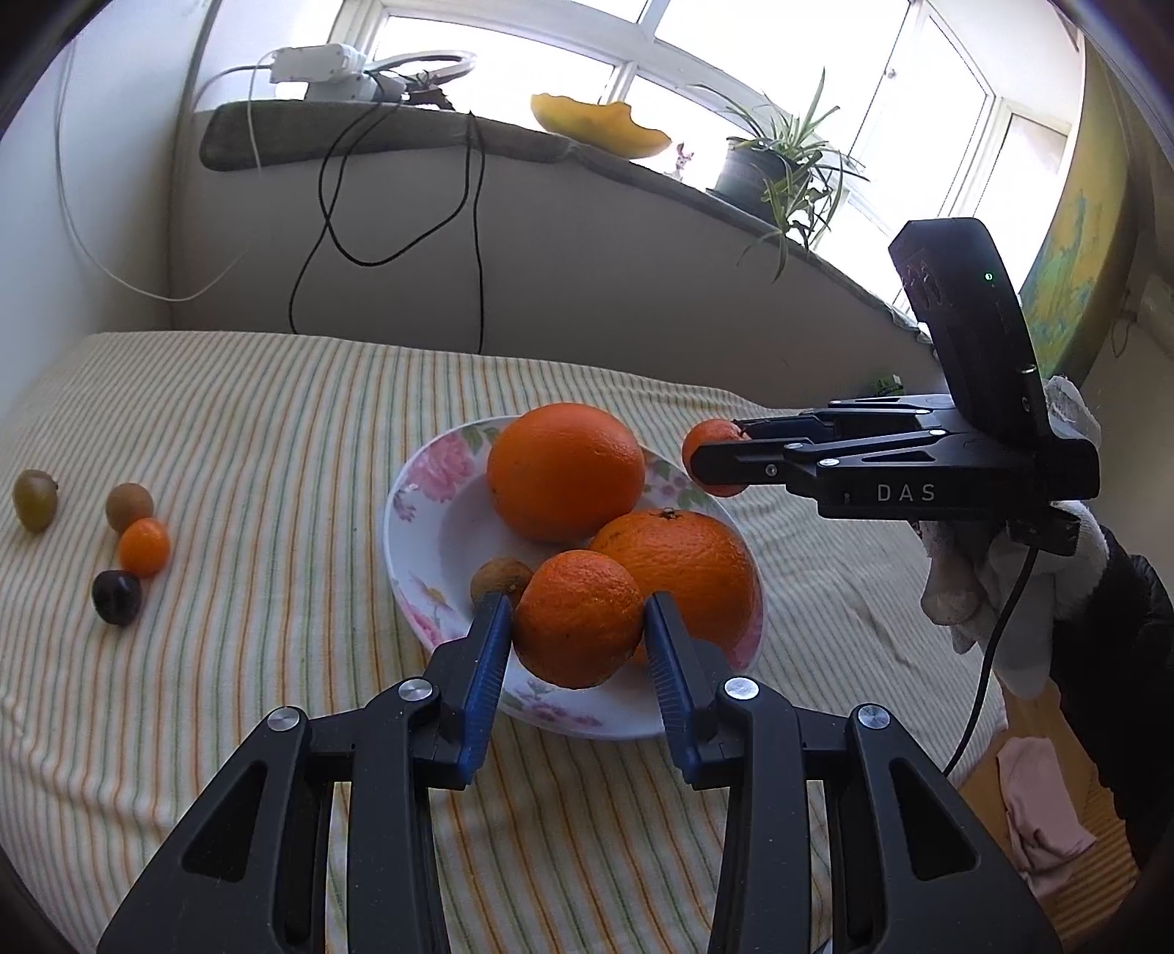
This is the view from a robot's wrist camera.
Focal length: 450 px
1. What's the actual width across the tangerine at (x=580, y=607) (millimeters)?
31 mm
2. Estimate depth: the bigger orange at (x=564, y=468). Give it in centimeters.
18.5 cm
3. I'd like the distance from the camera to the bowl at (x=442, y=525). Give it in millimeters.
188 mm
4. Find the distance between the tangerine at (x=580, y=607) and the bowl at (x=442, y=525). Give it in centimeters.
10.3 cm
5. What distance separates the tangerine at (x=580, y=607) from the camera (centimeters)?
10.5 cm
